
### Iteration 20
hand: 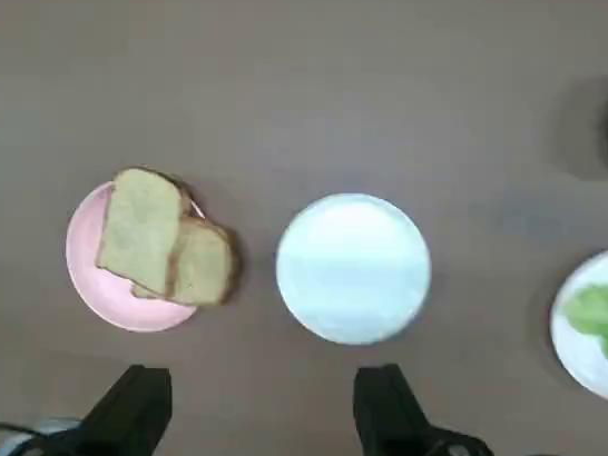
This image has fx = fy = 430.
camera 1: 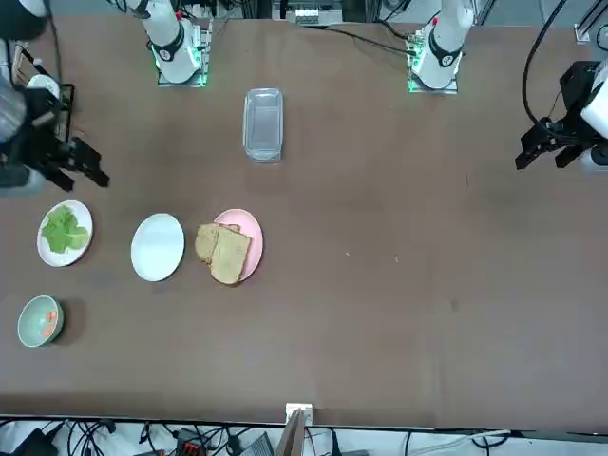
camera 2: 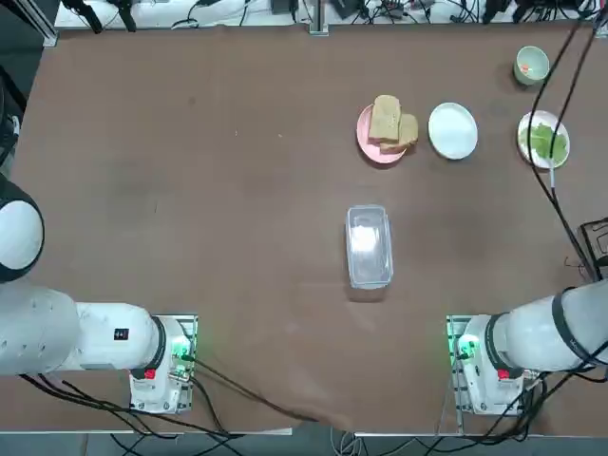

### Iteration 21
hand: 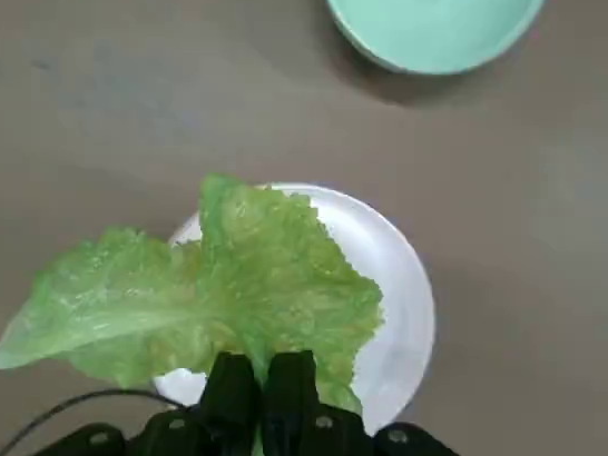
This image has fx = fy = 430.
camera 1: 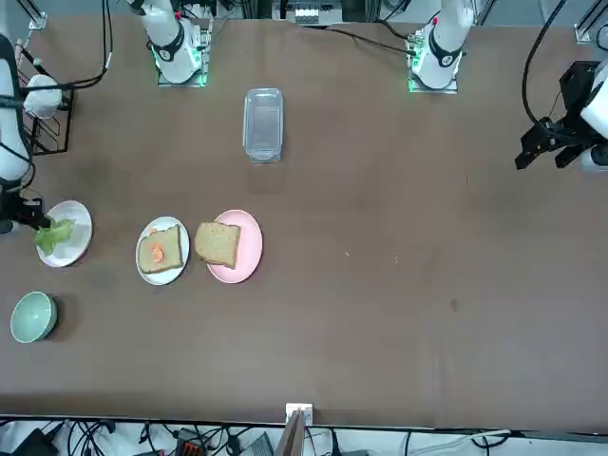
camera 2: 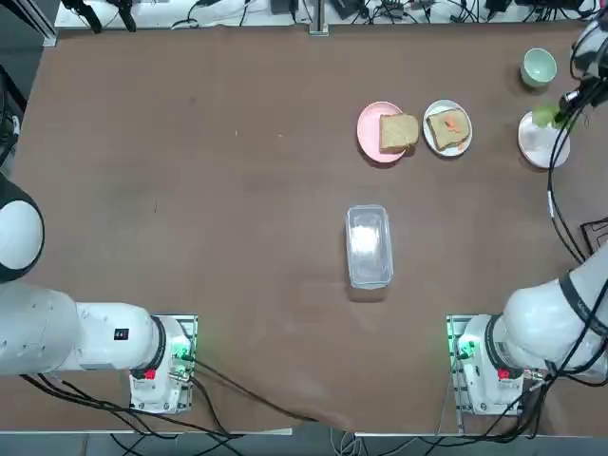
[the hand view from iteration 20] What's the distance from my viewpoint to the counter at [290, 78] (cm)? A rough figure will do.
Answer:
54
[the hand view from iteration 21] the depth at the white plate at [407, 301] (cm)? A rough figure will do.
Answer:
28
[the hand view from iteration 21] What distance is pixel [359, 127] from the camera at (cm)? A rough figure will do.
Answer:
28
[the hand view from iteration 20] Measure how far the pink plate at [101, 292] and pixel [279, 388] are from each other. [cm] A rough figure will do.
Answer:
27
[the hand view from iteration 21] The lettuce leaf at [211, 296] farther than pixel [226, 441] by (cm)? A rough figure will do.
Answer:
4
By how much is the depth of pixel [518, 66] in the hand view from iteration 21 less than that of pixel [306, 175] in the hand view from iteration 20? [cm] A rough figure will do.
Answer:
27
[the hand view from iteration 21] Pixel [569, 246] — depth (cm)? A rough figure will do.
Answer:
30
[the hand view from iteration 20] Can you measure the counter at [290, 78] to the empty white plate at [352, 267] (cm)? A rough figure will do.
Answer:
25
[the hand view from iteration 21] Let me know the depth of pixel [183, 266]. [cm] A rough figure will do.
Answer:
15
